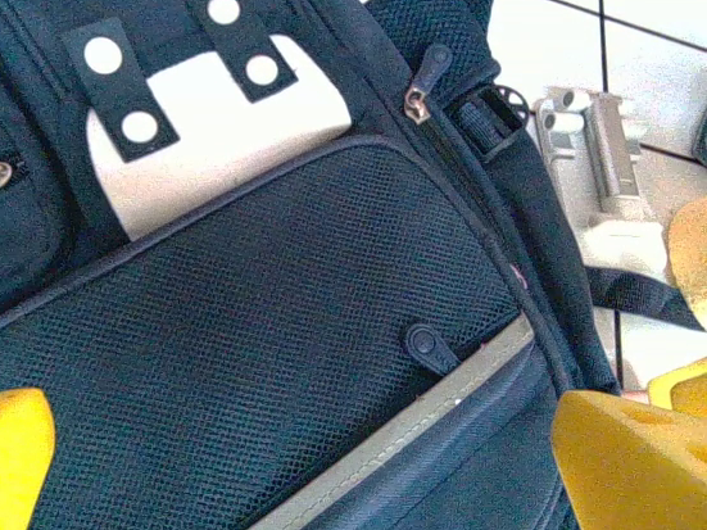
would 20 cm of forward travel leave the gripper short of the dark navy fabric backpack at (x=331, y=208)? No
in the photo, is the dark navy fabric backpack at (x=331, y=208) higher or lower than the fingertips Higher
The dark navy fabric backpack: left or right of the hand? Right
